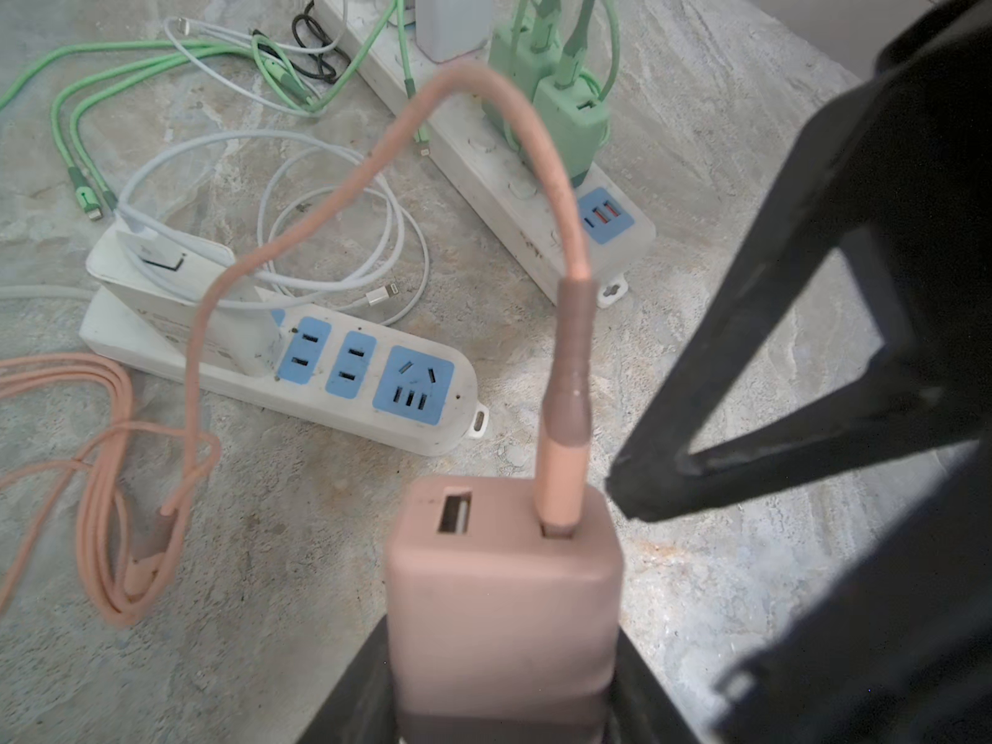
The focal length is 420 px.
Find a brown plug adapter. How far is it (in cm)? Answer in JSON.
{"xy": [501, 597], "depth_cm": 6.8}
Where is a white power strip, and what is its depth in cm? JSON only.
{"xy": [489, 174], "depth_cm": 26.6}
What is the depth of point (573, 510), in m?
0.070
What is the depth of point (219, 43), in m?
0.307
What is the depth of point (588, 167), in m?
0.256
